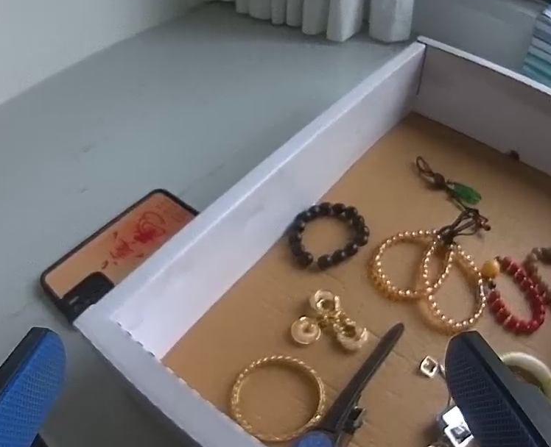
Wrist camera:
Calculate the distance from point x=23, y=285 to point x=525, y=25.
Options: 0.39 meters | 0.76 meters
0.76 meters
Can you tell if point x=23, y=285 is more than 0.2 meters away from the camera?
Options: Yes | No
Yes
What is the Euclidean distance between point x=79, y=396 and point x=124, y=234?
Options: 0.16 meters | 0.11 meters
0.16 meters
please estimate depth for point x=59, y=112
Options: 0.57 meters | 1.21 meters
0.57 meters
